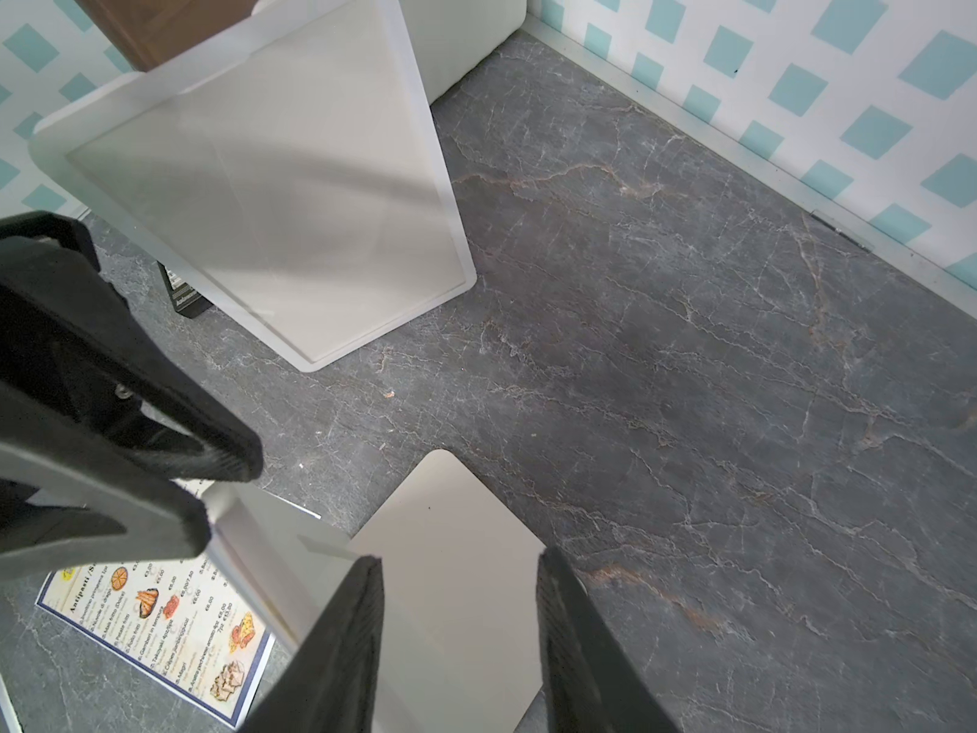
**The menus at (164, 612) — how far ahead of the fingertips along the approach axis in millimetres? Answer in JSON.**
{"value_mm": 140}

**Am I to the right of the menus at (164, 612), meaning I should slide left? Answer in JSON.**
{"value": true}

